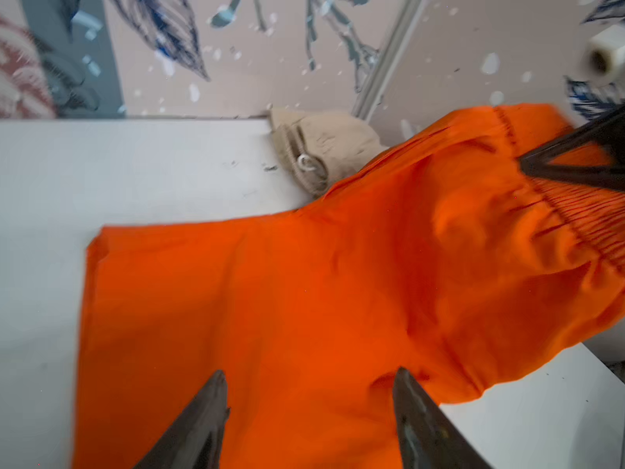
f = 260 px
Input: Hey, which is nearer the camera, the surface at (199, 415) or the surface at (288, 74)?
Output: the surface at (199, 415)
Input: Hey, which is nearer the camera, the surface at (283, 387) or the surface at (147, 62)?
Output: the surface at (283, 387)
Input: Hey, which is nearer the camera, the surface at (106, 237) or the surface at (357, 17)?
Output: the surface at (106, 237)
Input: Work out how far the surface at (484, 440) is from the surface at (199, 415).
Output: 13.5 inches
